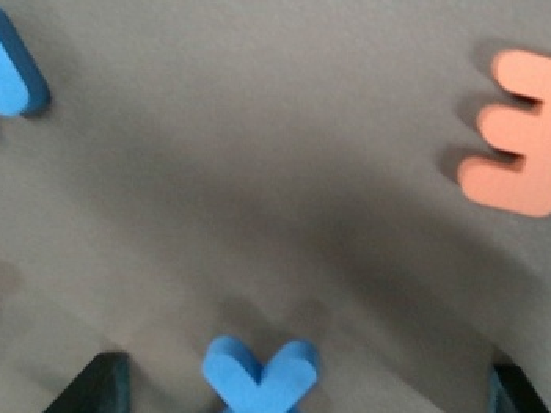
Where is the blue cross-shaped letter seen at 259,394 left-right relative to the gripper fingers, and how far?
Answer:
1 cm to the left.
